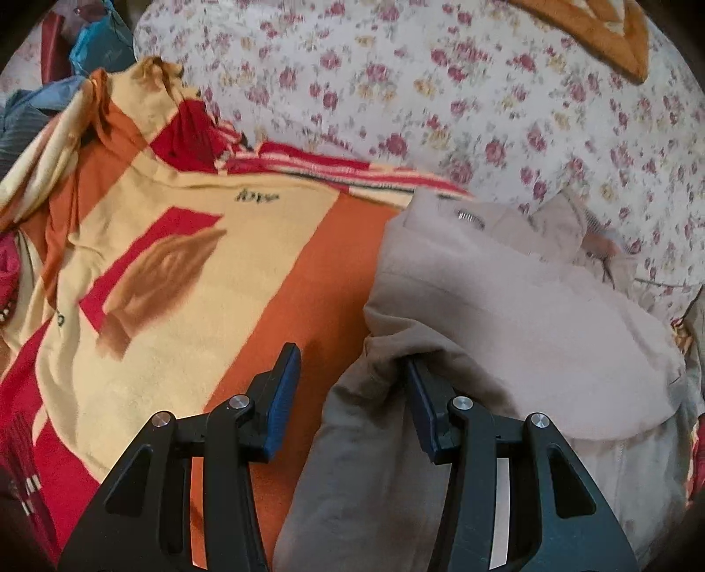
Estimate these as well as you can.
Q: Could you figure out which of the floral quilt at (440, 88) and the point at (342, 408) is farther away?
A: The floral quilt at (440, 88) is deeper.
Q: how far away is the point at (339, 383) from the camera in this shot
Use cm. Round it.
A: The camera is 12 cm from the point at (339, 383).
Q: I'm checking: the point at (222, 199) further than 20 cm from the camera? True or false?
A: True.
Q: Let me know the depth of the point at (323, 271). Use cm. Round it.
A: Close to 19 cm.
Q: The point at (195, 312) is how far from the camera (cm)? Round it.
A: Depth: 15 cm.
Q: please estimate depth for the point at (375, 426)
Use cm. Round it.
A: The depth is 11 cm.
